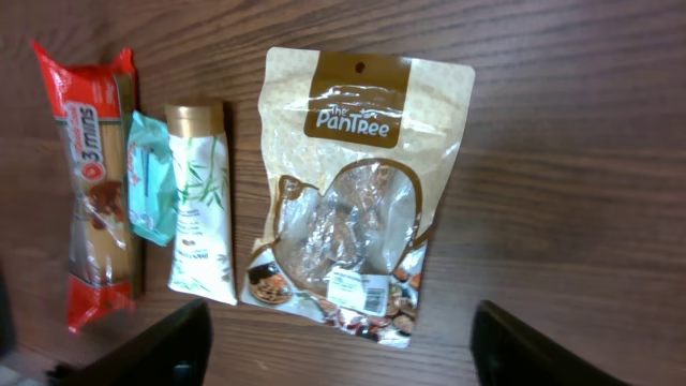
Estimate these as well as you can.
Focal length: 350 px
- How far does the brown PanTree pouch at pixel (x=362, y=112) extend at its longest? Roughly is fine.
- 0.22m.
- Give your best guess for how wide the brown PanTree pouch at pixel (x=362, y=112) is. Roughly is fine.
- 0.14m.
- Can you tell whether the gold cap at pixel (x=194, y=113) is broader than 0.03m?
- Yes.
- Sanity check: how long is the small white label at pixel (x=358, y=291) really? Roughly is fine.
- 0.05m.
